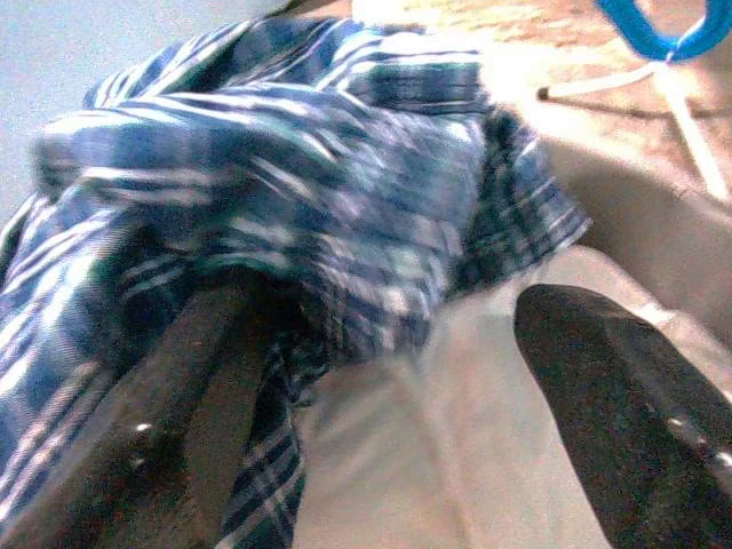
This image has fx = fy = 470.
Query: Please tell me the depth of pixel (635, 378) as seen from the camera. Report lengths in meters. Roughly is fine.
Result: The z-distance from the camera to pixel (635, 378) is 0.06 m.
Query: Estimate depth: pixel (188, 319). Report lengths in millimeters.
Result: Pixel (188, 319) is at a depth of 75 mm.
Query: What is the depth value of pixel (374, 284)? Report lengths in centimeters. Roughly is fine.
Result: The z-distance from the camera to pixel (374, 284) is 9 cm.
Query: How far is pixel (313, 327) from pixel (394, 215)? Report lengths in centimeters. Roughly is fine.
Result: The estimated distance from pixel (394, 215) to pixel (313, 327) is 3 cm.
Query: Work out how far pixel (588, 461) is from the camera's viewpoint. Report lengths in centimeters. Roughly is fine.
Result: The camera is separated from pixel (588, 461) by 8 cm.
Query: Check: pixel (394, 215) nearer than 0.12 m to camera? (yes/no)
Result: Yes
